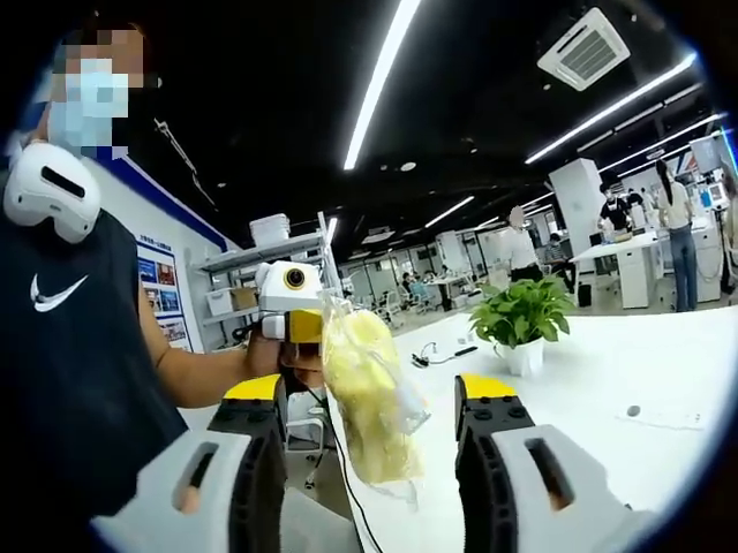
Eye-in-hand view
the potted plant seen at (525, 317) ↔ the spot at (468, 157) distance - 363 centimeters
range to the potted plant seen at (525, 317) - 61 centimeters
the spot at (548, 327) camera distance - 57 centimeters
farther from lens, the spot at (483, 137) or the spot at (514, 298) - The spot at (483, 137)
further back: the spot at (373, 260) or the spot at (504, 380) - The spot at (373, 260)
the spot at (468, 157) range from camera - 341 centimeters
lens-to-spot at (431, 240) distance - 608 centimeters
